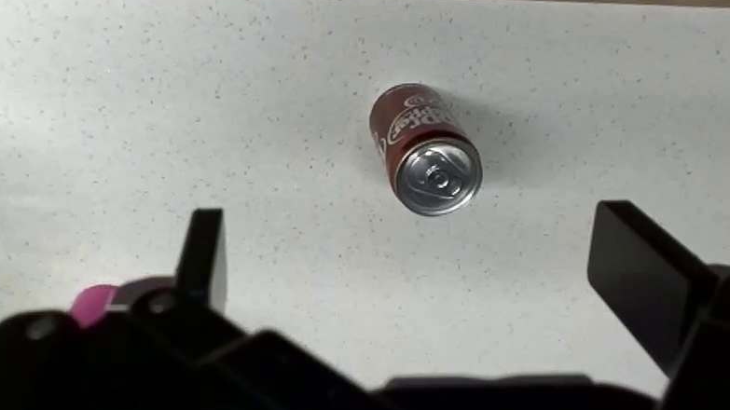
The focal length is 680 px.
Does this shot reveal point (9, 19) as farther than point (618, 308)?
Yes

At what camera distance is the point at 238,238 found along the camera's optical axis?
539 mm

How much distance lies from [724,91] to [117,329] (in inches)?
20.99

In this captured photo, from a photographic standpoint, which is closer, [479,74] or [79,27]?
[79,27]

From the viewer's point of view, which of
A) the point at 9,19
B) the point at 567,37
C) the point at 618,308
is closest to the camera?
the point at 618,308

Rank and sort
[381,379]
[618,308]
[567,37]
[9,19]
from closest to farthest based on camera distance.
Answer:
1. [618,308]
2. [9,19]
3. [567,37]
4. [381,379]

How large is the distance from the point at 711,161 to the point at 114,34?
460 mm

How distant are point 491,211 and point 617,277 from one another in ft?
1.322

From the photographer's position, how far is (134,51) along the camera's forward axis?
1.520 ft

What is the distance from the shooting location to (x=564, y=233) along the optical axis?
0.577 m

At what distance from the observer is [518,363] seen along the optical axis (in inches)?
24.99

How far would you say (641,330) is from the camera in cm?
14.9

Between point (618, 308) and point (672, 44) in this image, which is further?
point (672, 44)

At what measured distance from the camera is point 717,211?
0.586 m

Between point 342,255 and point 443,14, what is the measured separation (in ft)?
0.672

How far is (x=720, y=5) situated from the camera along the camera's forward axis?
1.684 feet

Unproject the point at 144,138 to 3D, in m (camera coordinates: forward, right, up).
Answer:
(0.493, -0.164, 0.049)

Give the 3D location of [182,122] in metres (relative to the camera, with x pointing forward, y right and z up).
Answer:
(0.491, -0.135, 0.061)

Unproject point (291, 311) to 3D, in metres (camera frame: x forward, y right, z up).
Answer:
(0.578, -0.063, -0.090)

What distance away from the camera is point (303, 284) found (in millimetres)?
567

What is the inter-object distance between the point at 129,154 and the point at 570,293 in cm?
38.1

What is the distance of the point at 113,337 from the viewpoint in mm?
111

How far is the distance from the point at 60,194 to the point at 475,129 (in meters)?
0.321
